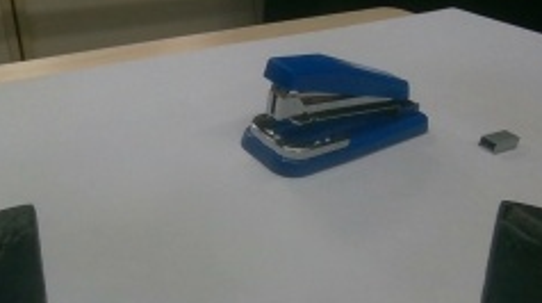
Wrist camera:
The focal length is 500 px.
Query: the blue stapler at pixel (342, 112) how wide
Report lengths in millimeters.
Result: 69
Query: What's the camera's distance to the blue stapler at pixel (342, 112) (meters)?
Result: 0.316
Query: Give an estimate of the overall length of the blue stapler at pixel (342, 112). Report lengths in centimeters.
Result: 11.3
